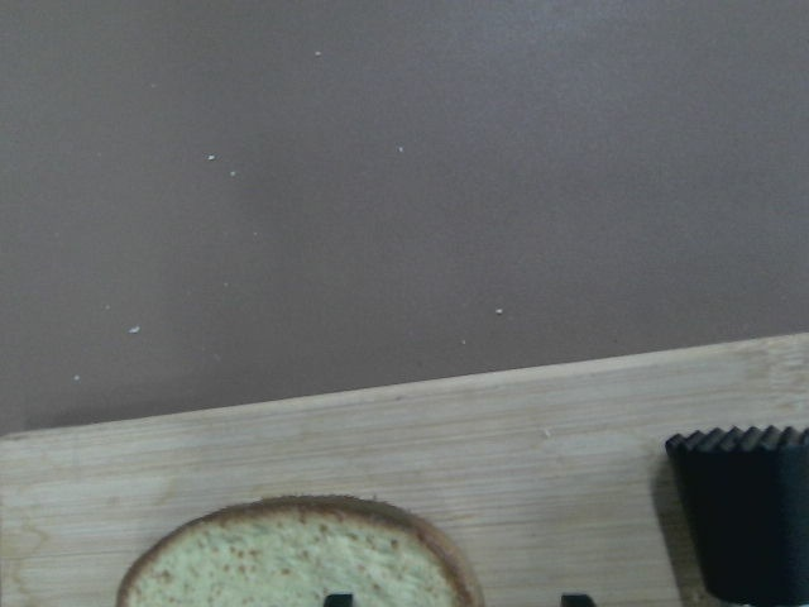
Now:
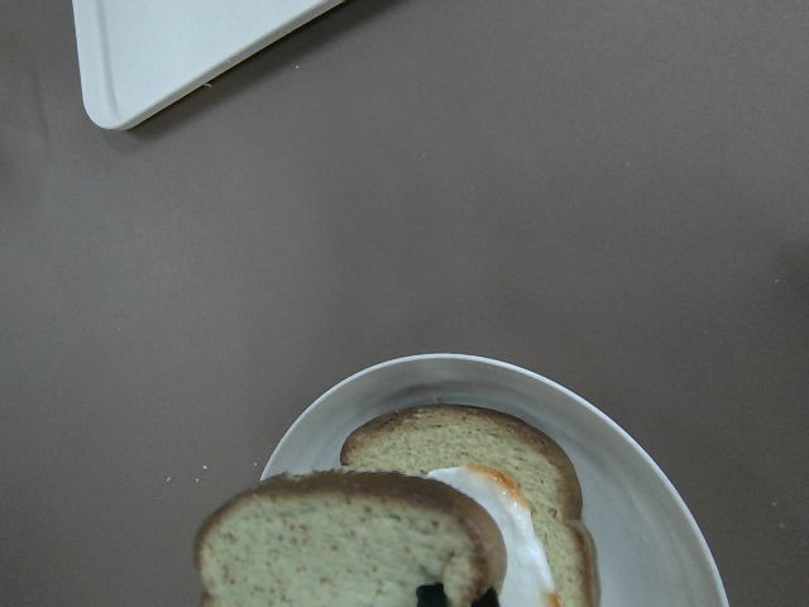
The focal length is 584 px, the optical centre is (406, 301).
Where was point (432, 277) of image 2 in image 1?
out of view
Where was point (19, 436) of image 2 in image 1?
out of view
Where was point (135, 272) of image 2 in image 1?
out of view
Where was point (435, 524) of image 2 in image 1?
moved
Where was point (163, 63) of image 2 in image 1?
out of view
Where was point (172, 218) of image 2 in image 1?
out of view
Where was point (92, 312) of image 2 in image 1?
out of view
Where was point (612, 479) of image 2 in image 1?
out of view
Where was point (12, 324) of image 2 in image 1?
out of view
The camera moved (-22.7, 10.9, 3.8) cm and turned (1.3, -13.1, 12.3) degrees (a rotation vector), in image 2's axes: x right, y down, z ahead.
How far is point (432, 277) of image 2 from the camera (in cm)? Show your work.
Match in image 1: out of view, so can't triangulate
Depth ≈ 27.2 cm
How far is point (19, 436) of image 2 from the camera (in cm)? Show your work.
Match in image 1: out of view, so can't triangulate
Depth ≈ 39.6 cm
